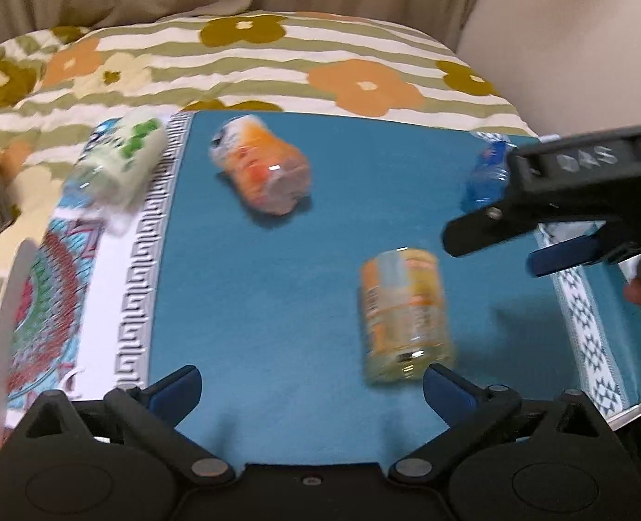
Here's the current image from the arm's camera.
The spot at (314,5) sits 1136 mm from the camera.
The distance between the camera and the spot at (184,384) comes out to 119 mm.
The camera sees the spot at (426,80) at a depth of 858 mm.
